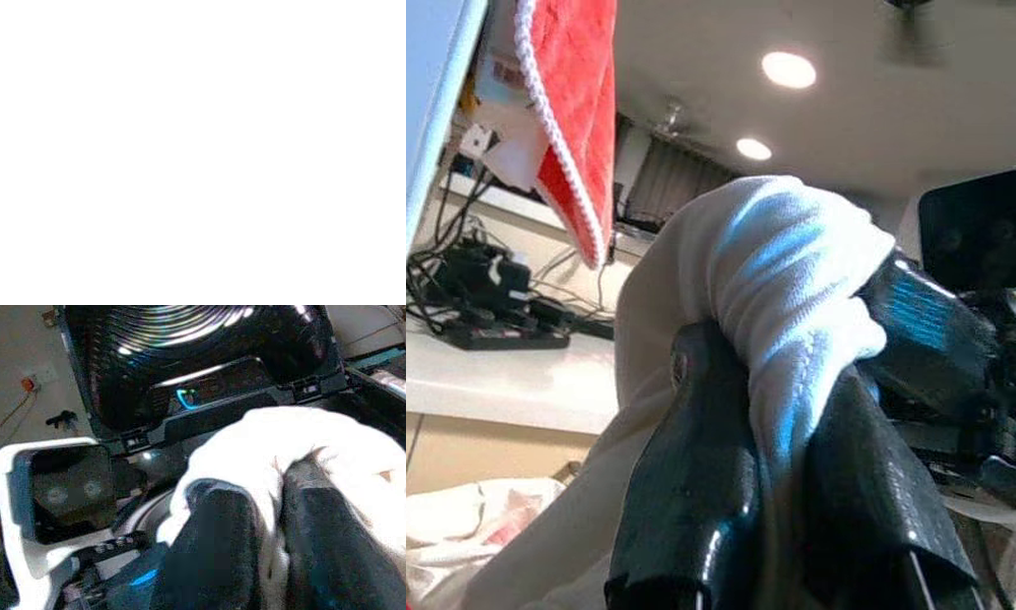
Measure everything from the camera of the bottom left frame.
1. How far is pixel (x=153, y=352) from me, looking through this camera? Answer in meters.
0.759 m
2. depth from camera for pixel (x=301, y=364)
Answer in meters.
0.744 m
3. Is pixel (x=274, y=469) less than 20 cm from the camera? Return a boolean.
True
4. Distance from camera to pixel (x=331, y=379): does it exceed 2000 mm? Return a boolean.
False
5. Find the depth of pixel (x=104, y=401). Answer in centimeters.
81.4 cm
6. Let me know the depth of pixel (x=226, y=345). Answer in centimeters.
73.8 cm
